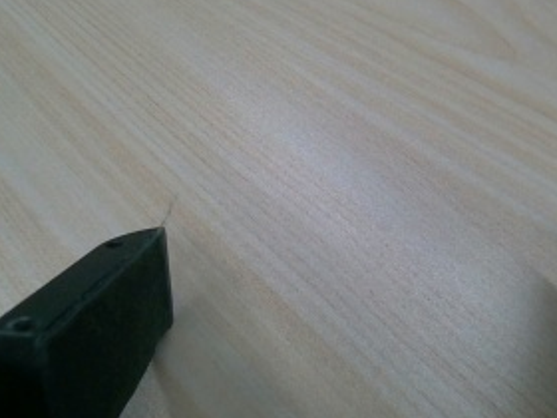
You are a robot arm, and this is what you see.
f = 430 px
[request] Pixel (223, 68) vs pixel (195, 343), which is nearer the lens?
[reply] pixel (195, 343)
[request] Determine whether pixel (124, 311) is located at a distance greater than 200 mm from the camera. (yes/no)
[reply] no
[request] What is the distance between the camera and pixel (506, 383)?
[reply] 87 mm
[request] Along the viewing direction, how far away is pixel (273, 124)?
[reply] 126 mm
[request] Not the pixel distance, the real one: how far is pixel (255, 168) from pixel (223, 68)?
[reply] 39 mm
